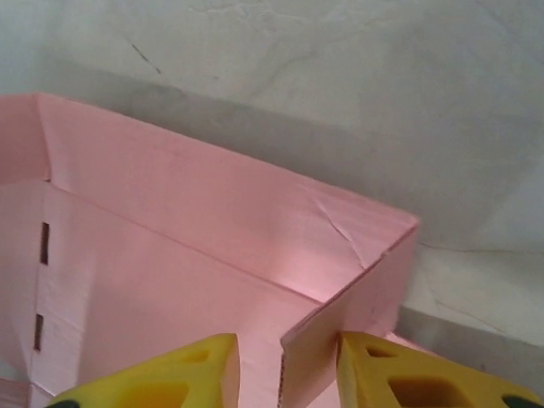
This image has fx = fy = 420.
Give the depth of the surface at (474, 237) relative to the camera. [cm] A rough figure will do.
11 cm
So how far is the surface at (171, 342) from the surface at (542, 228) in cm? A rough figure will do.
13 cm
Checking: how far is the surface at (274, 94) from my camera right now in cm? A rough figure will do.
13 cm
